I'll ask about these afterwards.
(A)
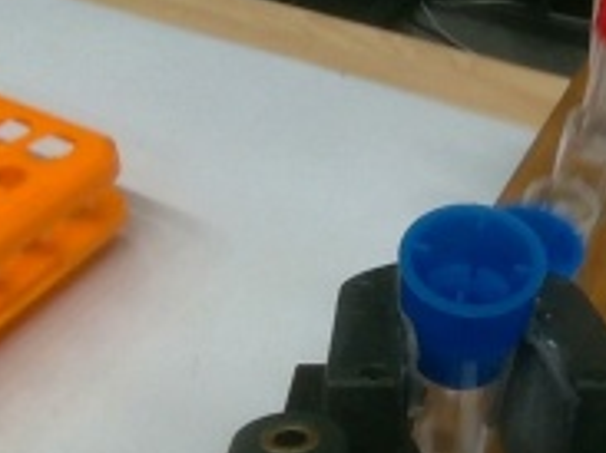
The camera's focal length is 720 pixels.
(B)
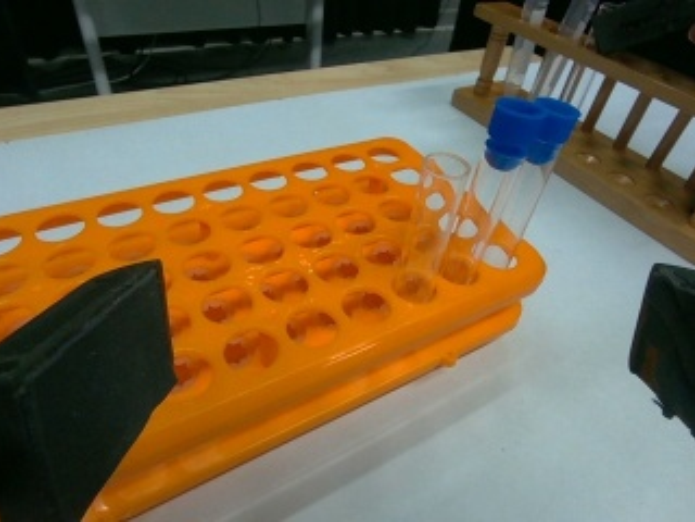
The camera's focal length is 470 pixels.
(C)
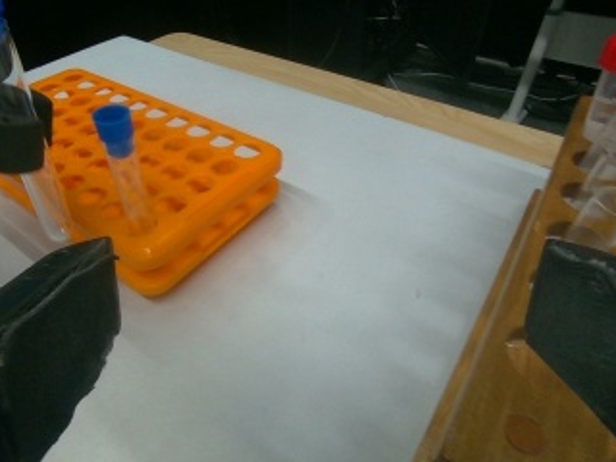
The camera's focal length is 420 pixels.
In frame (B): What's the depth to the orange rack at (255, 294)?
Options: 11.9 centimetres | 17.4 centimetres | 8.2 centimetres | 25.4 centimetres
17.4 centimetres

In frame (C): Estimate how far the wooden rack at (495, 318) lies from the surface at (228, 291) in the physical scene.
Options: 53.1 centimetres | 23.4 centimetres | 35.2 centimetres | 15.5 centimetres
15.5 centimetres

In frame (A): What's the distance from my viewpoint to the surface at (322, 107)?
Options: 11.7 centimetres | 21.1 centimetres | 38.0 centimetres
38.0 centimetres

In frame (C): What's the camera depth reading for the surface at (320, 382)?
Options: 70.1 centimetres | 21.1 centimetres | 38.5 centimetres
21.1 centimetres

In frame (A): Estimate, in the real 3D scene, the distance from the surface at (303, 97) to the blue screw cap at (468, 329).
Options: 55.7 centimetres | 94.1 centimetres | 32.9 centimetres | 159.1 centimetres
32.9 centimetres

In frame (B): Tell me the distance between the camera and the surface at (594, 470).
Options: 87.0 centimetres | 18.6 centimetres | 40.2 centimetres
18.6 centimetres

